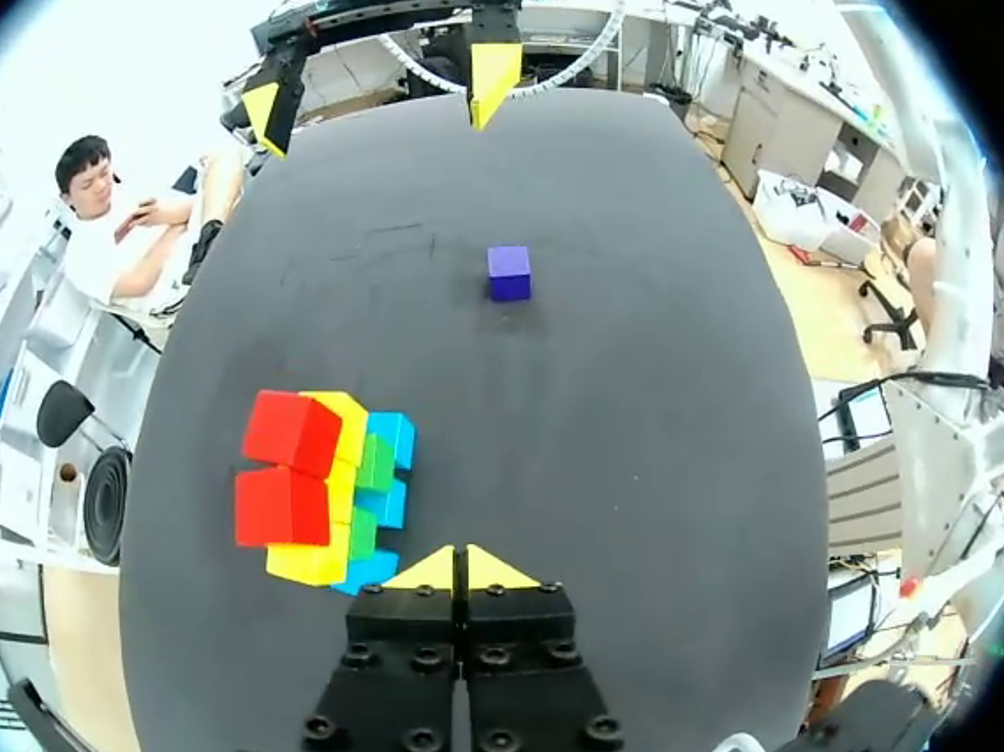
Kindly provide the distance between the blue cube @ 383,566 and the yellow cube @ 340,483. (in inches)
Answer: 2.7 inches
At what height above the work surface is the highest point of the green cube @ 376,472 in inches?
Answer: 2.4 inches
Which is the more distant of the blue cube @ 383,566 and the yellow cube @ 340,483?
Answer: The blue cube
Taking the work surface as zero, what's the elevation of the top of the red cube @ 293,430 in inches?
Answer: 4.7 inches
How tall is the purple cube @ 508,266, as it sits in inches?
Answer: 1.2 inches
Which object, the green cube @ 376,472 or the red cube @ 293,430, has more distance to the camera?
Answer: The green cube
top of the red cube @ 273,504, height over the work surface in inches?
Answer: 4.6 inches
